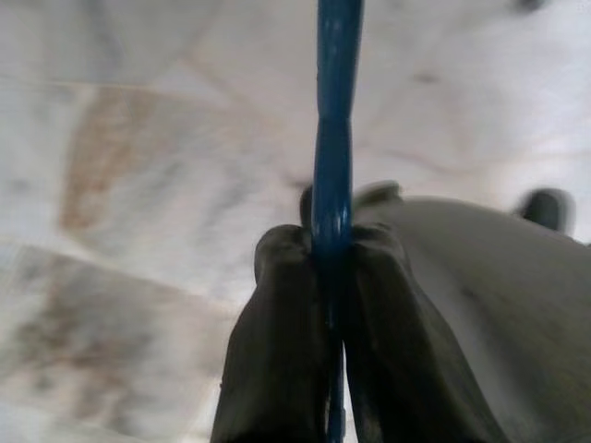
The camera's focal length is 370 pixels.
Query: If I'm looking through this camera, how far away is the point at <219, 300>, in centimetres?
Result: 64.4 centimetres
Query: Work out which of the point at <325, 140> and the point at <513, 17> is closer to the camera.
Result: the point at <325, 140>
Query: The point at <461, 92> and the point at <136, 183>: which one is nearer to the camera?
Result: the point at <461, 92>
Query: is the point at <299, 206> further away than 40 centimetres from cam
Answer yes or no.
Result: yes
